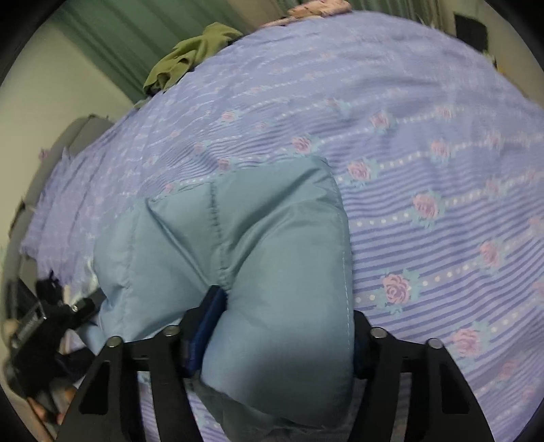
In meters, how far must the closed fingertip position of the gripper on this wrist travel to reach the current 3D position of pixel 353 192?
0.089

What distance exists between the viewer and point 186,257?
13.3 centimetres

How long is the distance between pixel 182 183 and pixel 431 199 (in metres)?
0.252

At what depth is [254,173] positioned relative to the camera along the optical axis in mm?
148

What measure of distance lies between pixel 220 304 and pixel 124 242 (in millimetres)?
105

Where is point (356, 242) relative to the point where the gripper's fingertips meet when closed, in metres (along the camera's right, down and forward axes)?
(0.052, -0.030, 0.001)

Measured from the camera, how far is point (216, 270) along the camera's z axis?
0.128 meters

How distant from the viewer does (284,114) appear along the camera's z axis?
21.1 cm

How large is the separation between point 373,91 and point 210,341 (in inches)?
10.84

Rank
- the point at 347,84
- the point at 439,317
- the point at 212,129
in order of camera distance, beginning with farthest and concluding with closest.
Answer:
the point at 212,129 → the point at 347,84 → the point at 439,317

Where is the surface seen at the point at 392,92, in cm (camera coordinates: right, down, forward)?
(13.6, -16.2, 17.2)

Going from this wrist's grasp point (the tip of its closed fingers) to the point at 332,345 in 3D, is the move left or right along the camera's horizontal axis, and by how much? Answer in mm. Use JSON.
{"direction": "right", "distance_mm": 22}

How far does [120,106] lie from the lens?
1478 mm

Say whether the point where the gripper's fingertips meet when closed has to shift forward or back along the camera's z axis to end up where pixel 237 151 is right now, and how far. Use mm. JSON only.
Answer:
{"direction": "forward", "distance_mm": 83}

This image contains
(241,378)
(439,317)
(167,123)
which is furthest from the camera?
(167,123)

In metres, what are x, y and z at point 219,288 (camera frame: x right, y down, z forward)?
(-0.030, 0.030, 0.107)

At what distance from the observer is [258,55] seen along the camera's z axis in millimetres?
367

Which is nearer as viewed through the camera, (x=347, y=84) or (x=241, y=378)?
(x=241, y=378)

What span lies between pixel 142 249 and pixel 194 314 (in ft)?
0.255

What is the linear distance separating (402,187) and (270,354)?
13.9 cm

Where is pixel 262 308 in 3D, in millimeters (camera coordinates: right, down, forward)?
(-5, 33, 87)

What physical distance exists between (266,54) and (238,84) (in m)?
0.154

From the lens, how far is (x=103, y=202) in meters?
0.367

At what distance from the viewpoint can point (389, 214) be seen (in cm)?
12.9

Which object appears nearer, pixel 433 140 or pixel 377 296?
pixel 377 296

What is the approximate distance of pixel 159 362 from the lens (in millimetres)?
57

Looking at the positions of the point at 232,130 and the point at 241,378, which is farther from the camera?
the point at 232,130
